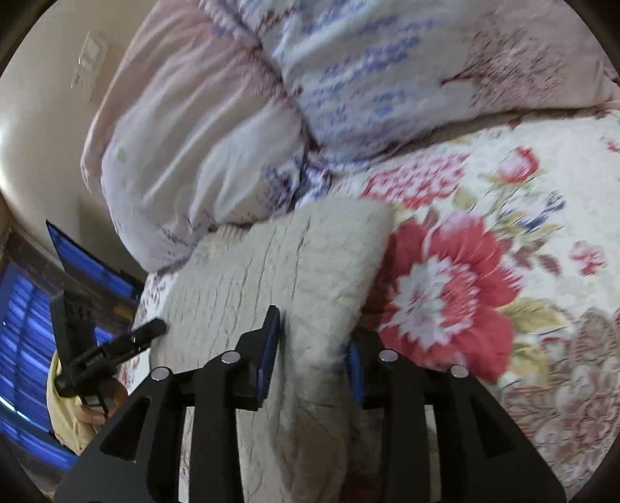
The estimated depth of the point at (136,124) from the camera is 0.201 m.
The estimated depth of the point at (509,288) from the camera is 0.098 m.
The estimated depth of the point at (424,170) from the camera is 0.178 m.
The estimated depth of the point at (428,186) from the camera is 0.166 m.
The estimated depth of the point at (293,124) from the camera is 0.227 m.
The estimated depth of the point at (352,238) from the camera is 0.134 m.
